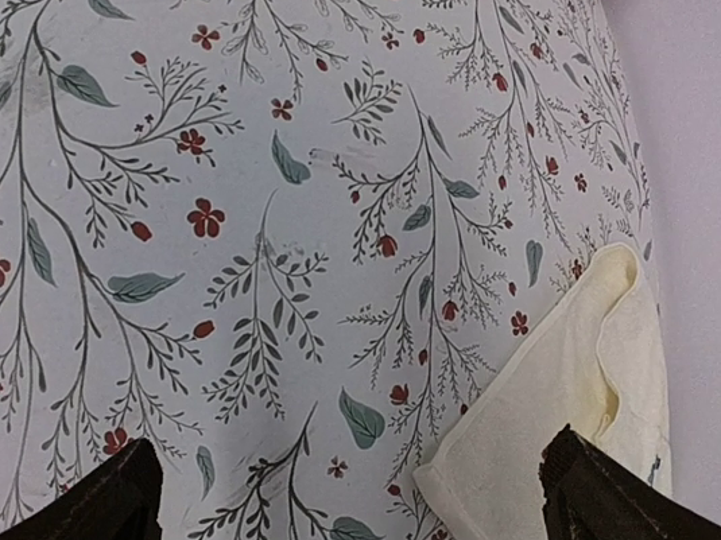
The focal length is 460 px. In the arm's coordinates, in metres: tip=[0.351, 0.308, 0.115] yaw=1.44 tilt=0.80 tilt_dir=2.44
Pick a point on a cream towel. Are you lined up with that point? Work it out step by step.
Cream towel: at (589, 370)
Where the gripper would land, going straight down: (232, 400)
Gap right in the picture ≈ 0.259 m
Gap up in the picture ≈ -0.012 m (measured parallel to the ground, though from here the point appears above the landing spot)
Picture right, in the arm's axes = (cos(yaw), sin(yaw)) = (cos(1.44), sin(1.44)) = (0.130, 0.991)
Picture up, in the arm's axes = (-sin(yaw), cos(yaw)) = (-0.991, 0.130)
Move = gap right × picture right + gap up × picture up = 0.259 × (0.130, 0.991) + (-0.012) × (-0.991, 0.130) = (0.046, 0.255) m
Goal = tip + move = (0.351, 0.308) + (0.046, 0.255) = (0.397, 0.563) m
Length of the move = √(0.046² + 0.255²) = 0.259 m
Lined up (within 0.02 m)? 0.259 ≥ 0.02, so no
